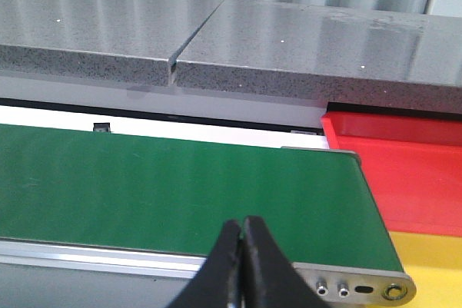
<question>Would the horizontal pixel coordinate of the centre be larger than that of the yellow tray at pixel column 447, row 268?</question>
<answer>no</answer>
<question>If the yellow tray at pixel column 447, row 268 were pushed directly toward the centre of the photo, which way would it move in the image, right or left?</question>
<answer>left</answer>
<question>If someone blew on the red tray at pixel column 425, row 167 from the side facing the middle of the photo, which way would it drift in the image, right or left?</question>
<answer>right</answer>
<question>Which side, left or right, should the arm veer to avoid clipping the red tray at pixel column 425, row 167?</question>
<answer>left</answer>
